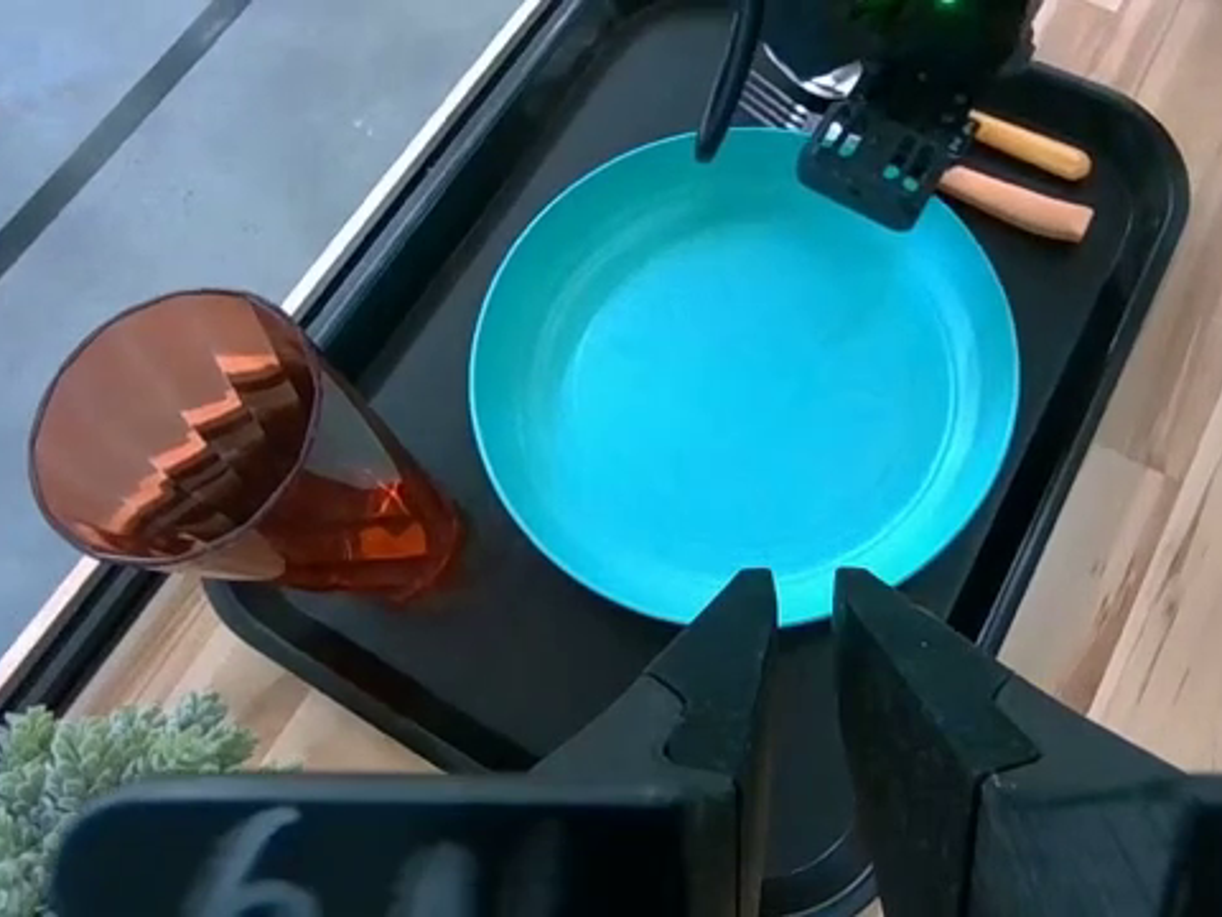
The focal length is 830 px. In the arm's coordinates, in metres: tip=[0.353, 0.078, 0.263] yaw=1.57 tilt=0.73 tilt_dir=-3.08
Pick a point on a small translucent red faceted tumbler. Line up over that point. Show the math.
Small translucent red faceted tumbler: pixel (225, 469)
Where the gripper would land: (798, 736)
Offset right in the picture ≈ -0.209 m
Offset up in the picture ≈ 0.088 m
Picture right, in the arm's axes = (cos(yaw), sin(yaw)) = (cos(1.57), sin(1.57)) = (0.001, 1.000)
Picture up, in the arm's axes = (-sin(yaw), cos(yaw)) = (-1.000, 0.001)
Move = offset right · picture right + offset up · picture up = -0.209 · (0.001, 1.000) + 0.088 · (-1.000, 0.001) = (-0.088, -0.209) m
Target = tip + move = (0.353, 0.078) + (-0.088, -0.209) = (0.265, -0.131) m
Length of the move = √((-0.088)² + (-0.209)²) = 0.227 m
Lined up already (within 0.02 m)? 0.227 ≥ 0.02, so no
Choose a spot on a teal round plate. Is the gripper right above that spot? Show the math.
Teal round plate: pixel (744, 352)
Where the gripper would land: (798, 736)
Offset right in the picture ≈ -0.022 m
Offset up in the picture ≈ 0.184 m
Picture right, in the arm's axes = (cos(yaw), sin(yaw)) = (cos(1.57), sin(1.57)) = (0.001, 1.000)
Picture up, in the arm's axes = (-sin(yaw), cos(yaw)) = (-1.000, 0.001)
Move = offset right · picture right + offset up · picture up = -0.022 · (0.001, 1.000) + 0.184 · (-1.000, 0.001) = (-0.184, -0.022) m
Target = tip + move = (0.353, 0.078) + (-0.184, -0.022) = (0.169, 0.056) m
Length of the move = √((-0.184)² + (-0.022)²) = 0.185 m
Lined up (within 0.02 m)? 0.185 ≥ 0.02, so no
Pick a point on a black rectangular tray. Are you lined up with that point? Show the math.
Black rectangular tray: pixel (479, 673)
Where the gripper would land: (798, 736)
Offset right in the picture ≈ -0.143 m
Offset up in the picture ≈ 0.028 m
Picture right, in the arm's axes = (cos(yaw), sin(yaw)) = (cos(1.57), sin(1.57)) = (0.001, 1.000)
Picture up, in the arm's axes = (-sin(yaw), cos(yaw)) = (-1.000, 0.001)
Move = offset right · picture right + offset up · picture up = -0.143 · (0.001, 1.000) + 0.028 · (-1.000, 0.001) = (-0.028, -0.143) m
Target = tip + move = (0.353, 0.078) + (-0.028, -0.143) = (0.325, -0.065) m
Length of the move = √((-0.028)² + (-0.143)²) = 0.146 m
Lined up (within 0.02 m)? 0.146 ≥ 0.02, so no
